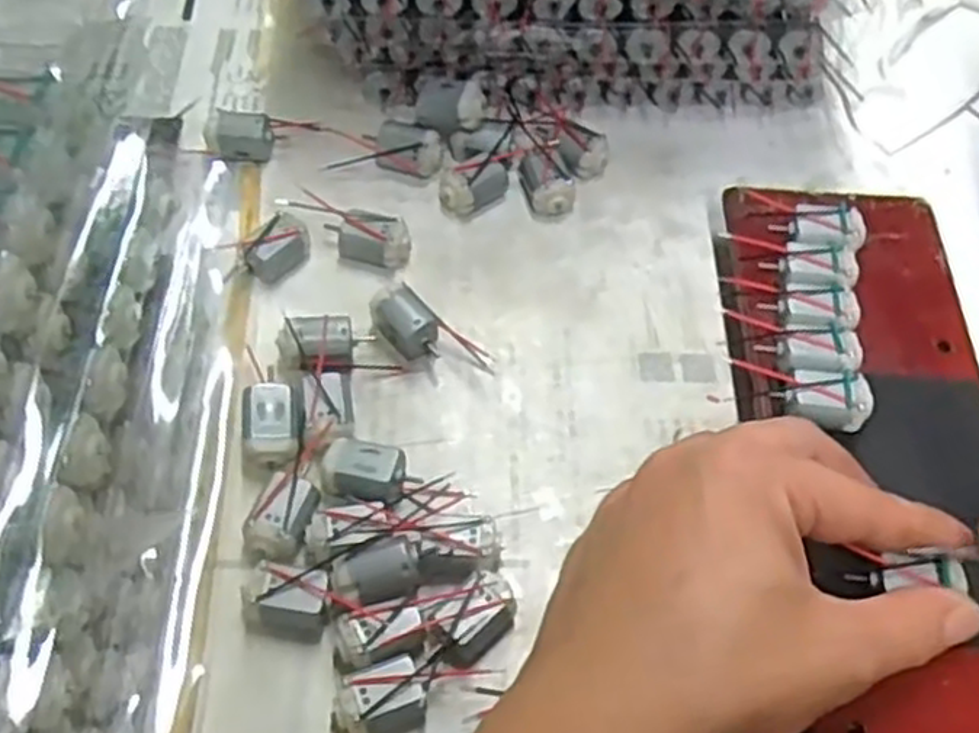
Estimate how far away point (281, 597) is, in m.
0.302
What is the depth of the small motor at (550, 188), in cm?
41.5
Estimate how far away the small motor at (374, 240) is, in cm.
39.3
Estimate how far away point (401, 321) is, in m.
0.362
